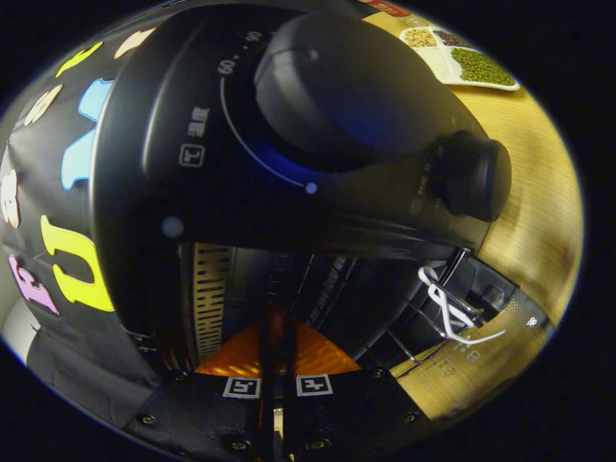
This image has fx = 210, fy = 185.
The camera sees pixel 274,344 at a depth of 3.8 inches.
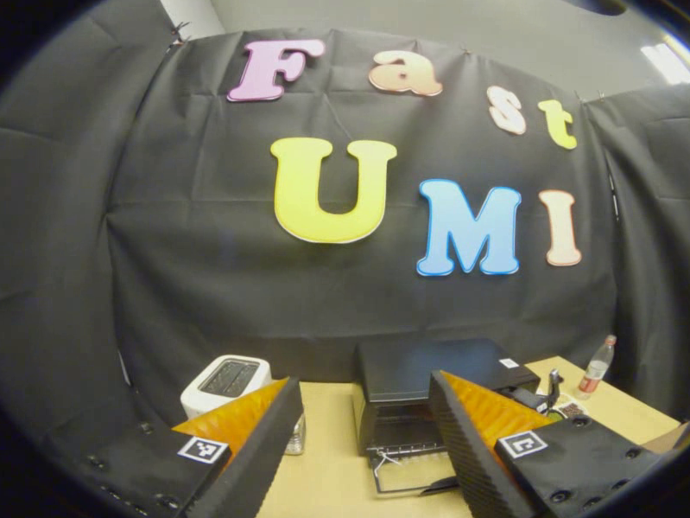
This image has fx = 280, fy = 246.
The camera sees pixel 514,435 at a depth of 2.5 inches.
